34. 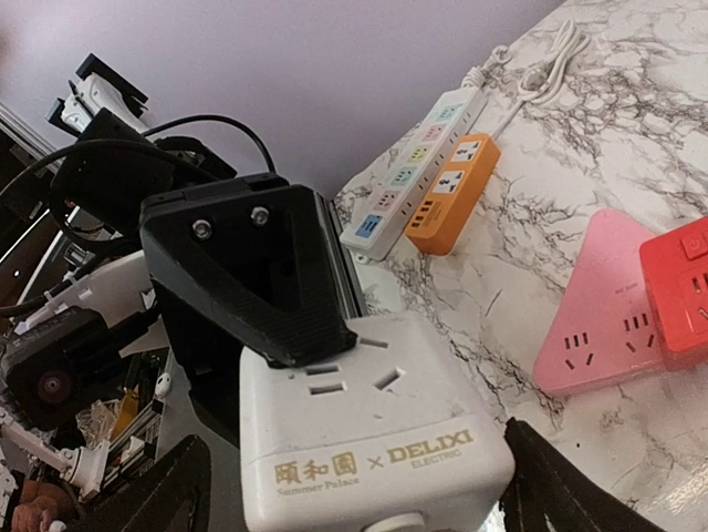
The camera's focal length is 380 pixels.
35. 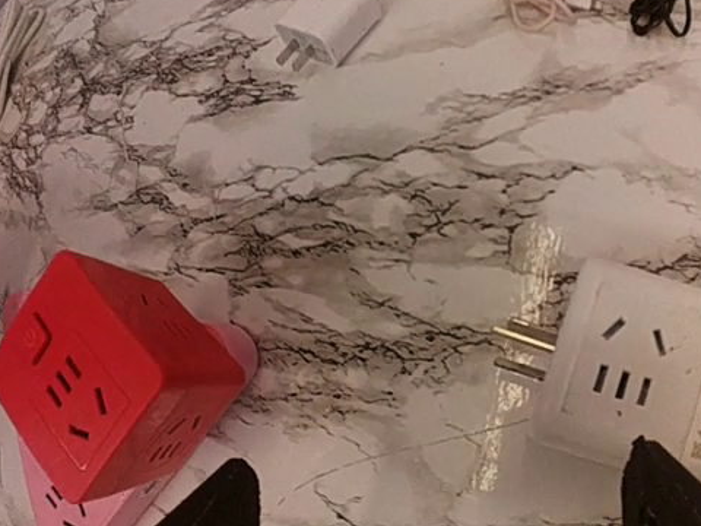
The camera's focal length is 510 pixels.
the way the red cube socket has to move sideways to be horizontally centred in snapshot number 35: right.
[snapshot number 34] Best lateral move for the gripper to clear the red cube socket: left.
